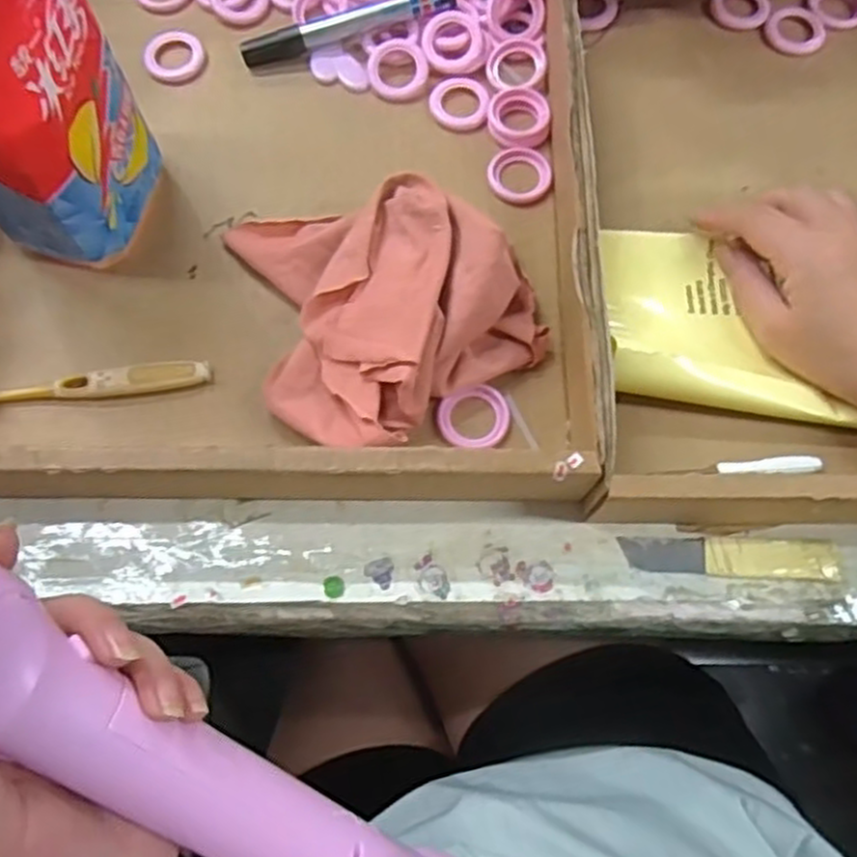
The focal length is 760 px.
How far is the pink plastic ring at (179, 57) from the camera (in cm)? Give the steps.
Opposite edges: (142, 58), (207, 58)
Physical span ≈ 4.1 cm
Apparent span = 207 - 142 = 65 px
Distance = focal length · physical span / apparent span = 760 · 4.1 / 65 = 47.9 cm
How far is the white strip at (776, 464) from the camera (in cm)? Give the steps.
Opposite edges: (715, 465), (823, 464)
Physical span ≈ 5.6 cm
Apparent span = √((823 - 715)² + (465 - 464)²) = 108 px
Distance = focal length · physical span / apparent span = 760 · 5.6 / 108 = 39.4 cm
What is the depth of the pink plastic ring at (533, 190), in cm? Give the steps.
Opposite edges: (486, 176), (552, 176)
Physical span ≈ 3.9 cm
Apparent span = 552 - 486 = 66 px
Distance = focal length · physical span / apparent span = 760 · 3.9 / 66 = 44.9 cm
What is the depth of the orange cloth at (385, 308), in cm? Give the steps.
Opposite edges: (265, 397), (538, 310)
Physical span ≈ 15.0 cm
Apparent span = √((538 - 265)² + (397 - 310)²) = 287 px
Distance = focal length · physical span / apparent span = 760 · 15.0 / 287 = 39.7 cm
